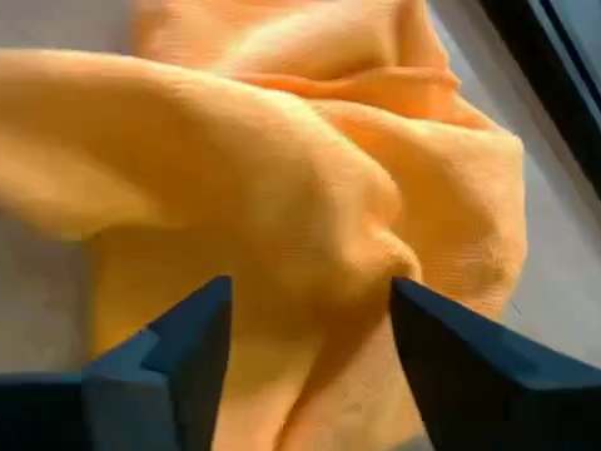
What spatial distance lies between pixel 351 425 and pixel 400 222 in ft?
0.248

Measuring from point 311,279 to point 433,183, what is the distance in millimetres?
59

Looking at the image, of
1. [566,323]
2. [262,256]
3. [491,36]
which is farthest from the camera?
[566,323]

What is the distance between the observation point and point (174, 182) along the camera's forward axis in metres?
0.127

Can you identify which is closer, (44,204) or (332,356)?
(44,204)

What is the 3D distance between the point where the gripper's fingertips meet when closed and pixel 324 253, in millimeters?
24

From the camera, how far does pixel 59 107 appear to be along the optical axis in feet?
0.355

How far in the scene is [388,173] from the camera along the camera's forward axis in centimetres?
15.0

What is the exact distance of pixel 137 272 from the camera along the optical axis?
144 mm

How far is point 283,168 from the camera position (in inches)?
4.87

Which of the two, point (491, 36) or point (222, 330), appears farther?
point (491, 36)

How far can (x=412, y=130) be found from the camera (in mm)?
149

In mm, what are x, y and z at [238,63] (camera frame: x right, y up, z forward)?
(-22, 58, 144)

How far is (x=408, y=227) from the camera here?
0.156 metres

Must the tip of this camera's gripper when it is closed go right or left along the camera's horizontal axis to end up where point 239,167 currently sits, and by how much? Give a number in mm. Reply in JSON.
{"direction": "left", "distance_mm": 24}

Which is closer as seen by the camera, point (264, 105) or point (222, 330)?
point (222, 330)

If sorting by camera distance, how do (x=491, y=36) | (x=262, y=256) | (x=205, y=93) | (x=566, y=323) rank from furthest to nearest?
(x=566, y=323) > (x=491, y=36) > (x=262, y=256) > (x=205, y=93)

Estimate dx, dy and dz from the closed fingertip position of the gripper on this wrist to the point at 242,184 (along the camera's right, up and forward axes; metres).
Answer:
(-0.024, 0.031, 0.015)

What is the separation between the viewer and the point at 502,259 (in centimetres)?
15.6

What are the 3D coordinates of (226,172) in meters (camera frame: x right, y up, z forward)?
(-0.023, 0.016, 0.123)

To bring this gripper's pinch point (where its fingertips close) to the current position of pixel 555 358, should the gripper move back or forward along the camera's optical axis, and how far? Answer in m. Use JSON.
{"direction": "back", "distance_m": 0.044}

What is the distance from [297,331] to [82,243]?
0.085m

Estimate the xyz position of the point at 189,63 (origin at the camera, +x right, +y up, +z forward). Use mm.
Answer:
(-40, 58, 142)

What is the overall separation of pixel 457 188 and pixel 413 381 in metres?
0.085

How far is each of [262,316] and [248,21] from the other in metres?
0.111

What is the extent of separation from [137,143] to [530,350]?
0.360 ft

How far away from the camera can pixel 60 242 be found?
14.1 cm
